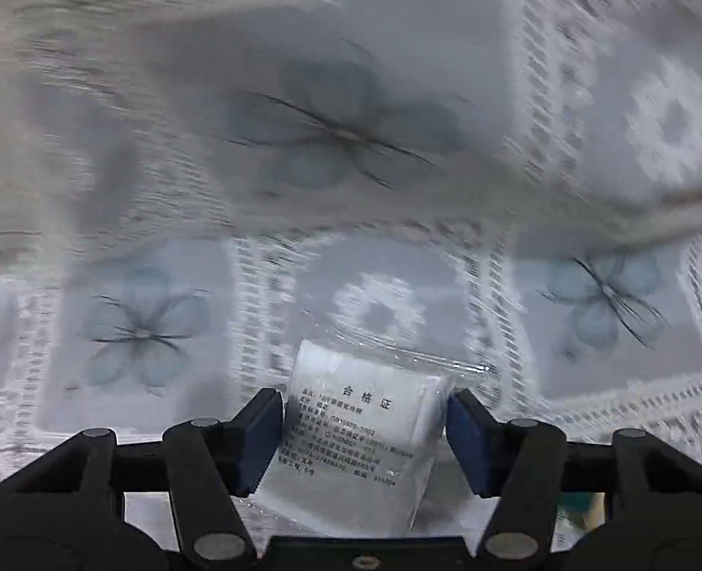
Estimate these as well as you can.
i need the depth for point (657, 395)
(1) 93 mm
(2) 197 mm
(2)
Checking: how far is point (645, 328) from my camera right now?
(1) 358 mm
(2) 212 mm
(2)
Depth check: which is nearer the camera, point (378, 502) or point (483, 223)?
(1) point (378, 502)
(2) point (483, 223)
(1)
Say how far point (528, 226) is from point (233, 175).
(1) 139 mm
(2) 240 mm
(1)
Please tell me the depth of point (528, 226) as seen from the camera.
(1) 228 mm
(2) 57 mm
(3) 114 mm
(1)
Now find how far point (378, 502) is from point (406, 193).
(1) 61 mm
(2) 28 mm
(3) 133 mm
(4) 13 mm
(3)
Report the depth value at point (233, 175).
(1) 201 mm
(2) 847 mm
(3) 412 mm
(1)
Could you estimate how far point (406, 193) is from the camera?
(1) 52 mm
(2) 435 mm
(3) 214 mm
(4) 106 mm
(3)
